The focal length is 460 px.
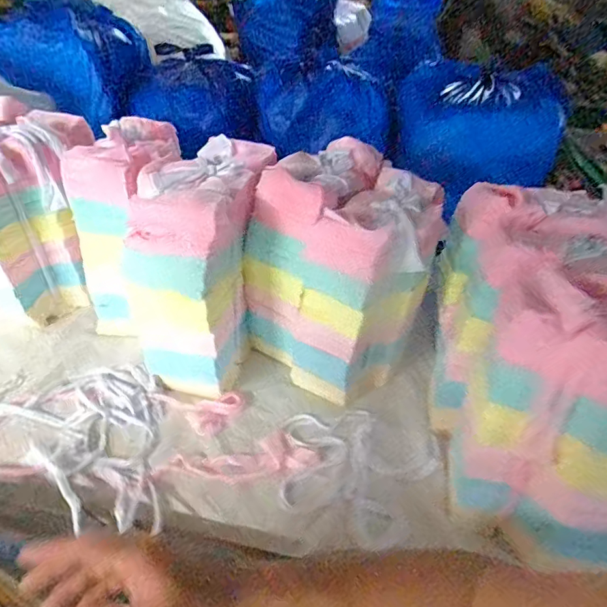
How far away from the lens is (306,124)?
50.25 inches

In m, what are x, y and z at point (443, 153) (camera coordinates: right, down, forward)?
(0.348, -0.372, 1.140)

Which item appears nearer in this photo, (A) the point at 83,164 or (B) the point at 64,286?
(A) the point at 83,164

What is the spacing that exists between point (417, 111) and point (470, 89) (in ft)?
0.496

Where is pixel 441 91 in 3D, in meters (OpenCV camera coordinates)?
(0.343, -0.526, 1.140)

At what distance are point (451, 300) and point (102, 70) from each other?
1195 mm

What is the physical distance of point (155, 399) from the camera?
2.461 feet

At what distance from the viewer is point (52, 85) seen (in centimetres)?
130.9

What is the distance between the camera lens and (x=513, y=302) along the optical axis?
525 millimetres

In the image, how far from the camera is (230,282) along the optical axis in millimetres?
720

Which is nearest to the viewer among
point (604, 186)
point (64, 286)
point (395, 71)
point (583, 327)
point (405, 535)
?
point (583, 327)

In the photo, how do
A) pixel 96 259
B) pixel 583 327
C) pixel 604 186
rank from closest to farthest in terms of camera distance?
pixel 583 327
pixel 604 186
pixel 96 259

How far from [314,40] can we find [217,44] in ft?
1.618

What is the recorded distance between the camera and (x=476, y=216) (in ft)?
2.242

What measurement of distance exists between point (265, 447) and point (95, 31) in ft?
4.189

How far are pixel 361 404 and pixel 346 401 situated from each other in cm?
2.6

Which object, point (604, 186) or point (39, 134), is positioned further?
point (39, 134)

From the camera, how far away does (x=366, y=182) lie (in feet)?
2.625

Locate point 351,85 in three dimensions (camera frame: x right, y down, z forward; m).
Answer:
(0.124, -0.564, 1.185)

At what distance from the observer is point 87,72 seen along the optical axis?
1306 millimetres

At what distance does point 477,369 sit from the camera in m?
0.593

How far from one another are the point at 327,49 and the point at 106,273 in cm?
182.4
